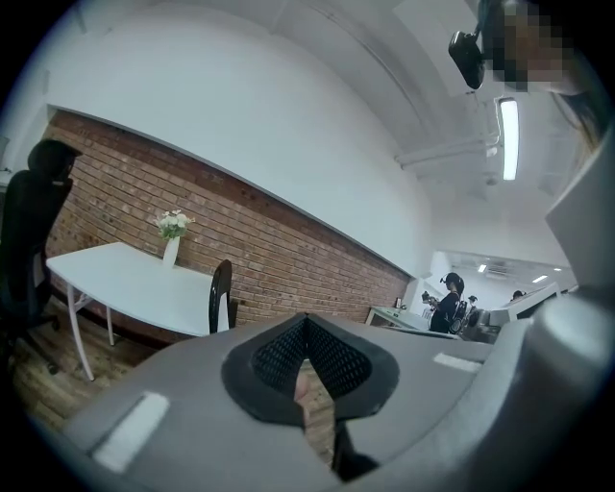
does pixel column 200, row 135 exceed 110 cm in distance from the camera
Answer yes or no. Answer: no
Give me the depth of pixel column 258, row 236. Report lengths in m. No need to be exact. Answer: Maybe 1.02 m.
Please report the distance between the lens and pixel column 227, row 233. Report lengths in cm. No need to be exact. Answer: 91 cm.
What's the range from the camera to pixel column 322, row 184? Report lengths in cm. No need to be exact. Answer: That's 110 cm.
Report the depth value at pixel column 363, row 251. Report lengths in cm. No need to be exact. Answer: It's about 167 cm away.
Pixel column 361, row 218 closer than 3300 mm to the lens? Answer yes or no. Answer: yes
